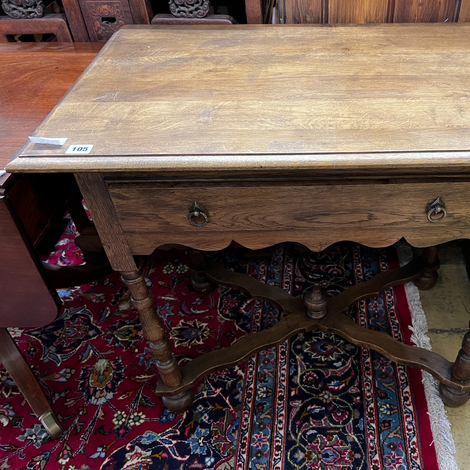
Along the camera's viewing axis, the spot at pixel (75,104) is nine hundred sixty-three millimetres out.
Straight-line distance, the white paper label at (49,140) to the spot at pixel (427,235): five hundred sixty-eight millimetres.
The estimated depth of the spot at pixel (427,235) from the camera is nine hundred ninety-eight millimetres.
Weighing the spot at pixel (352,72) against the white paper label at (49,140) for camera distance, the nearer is the white paper label at (49,140).
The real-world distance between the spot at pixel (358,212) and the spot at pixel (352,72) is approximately two hundred forty-two millimetres.
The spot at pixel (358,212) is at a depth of nine hundred sixty-eight millimetres.
